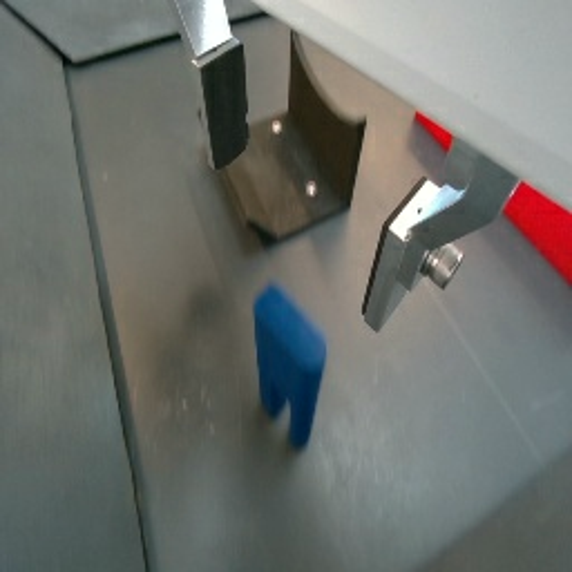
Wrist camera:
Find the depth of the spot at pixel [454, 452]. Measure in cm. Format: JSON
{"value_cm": 23.5}
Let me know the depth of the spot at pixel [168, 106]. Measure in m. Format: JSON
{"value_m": 0.396}
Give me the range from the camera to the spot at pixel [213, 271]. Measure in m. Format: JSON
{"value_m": 0.298}
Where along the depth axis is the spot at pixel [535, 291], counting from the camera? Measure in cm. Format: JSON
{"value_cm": 29.2}
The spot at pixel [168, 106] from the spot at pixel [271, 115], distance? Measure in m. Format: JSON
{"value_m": 0.118}
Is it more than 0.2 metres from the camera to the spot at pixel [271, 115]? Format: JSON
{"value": true}
